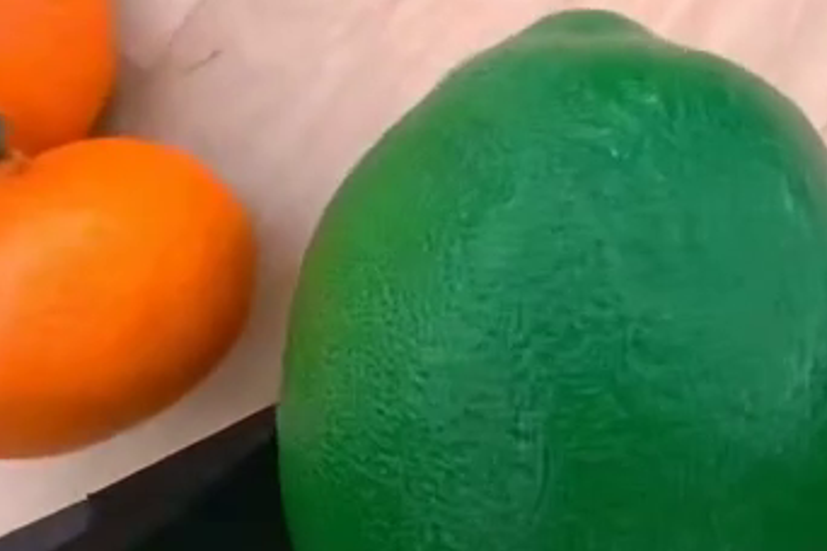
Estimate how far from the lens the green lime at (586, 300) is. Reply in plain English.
Roughly 7.2 cm from the viewpoint.
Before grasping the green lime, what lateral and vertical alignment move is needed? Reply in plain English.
0.4 cm to the left and 3.1 cm up should do it.
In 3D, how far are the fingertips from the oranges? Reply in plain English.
Around 7.0 cm, I'd say.
